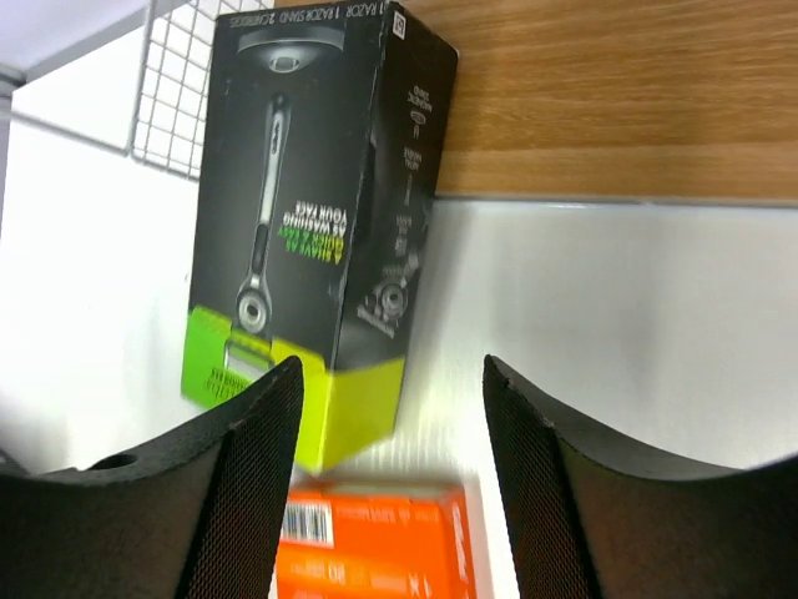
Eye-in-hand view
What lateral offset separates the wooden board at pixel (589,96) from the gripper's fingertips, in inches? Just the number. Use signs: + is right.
3.0
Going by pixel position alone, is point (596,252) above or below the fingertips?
above
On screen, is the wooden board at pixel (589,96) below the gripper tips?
no
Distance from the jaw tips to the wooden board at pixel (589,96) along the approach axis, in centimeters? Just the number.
10.1
